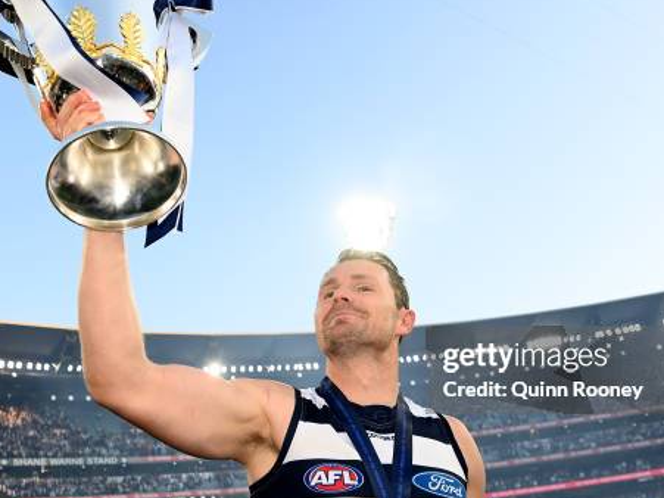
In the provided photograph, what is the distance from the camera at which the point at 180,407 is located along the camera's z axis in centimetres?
196

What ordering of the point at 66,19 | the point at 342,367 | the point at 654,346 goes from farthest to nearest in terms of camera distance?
the point at 654,346, the point at 342,367, the point at 66,19

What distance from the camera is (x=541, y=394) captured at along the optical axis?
39.3 m

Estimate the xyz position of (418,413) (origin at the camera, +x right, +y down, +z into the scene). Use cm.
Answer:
(29, 55, 263)

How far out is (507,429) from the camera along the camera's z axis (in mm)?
41787

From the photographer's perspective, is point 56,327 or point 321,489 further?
point 56,327

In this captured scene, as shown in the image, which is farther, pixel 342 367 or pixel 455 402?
pixel 455 402

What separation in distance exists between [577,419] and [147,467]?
22.6 metres

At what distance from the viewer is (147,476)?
4051cm

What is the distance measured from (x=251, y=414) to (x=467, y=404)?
4082 centimetres

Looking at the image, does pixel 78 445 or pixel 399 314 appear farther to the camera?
pixel 78 445

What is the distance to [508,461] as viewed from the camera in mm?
40215

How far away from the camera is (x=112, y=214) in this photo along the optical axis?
176cm

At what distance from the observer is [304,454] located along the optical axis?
2.18m

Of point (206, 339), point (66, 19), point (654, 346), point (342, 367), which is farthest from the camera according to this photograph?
point (206, 339)

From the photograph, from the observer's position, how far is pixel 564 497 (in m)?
38.4

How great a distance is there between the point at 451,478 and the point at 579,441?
135ft

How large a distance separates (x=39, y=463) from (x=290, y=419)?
38.9 m

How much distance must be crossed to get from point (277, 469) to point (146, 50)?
3.82 ft

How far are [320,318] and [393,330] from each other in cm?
27

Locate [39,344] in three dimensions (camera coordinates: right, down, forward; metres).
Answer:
(-14.80, 4.81, 39.88)

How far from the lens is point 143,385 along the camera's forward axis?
6.04 ft

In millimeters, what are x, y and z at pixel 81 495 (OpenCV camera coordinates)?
(-11934, 11770, 37543)
